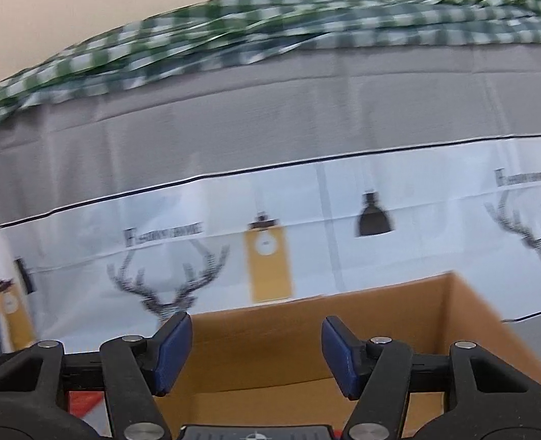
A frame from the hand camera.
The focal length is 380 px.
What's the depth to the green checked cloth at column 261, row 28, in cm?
53.8 centimetres

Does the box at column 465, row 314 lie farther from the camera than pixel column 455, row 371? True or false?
true

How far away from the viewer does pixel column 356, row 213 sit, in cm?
56.5 centimetres

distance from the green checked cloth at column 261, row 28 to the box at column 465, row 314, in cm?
48.4 centimetres

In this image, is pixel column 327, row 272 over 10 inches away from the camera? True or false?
true

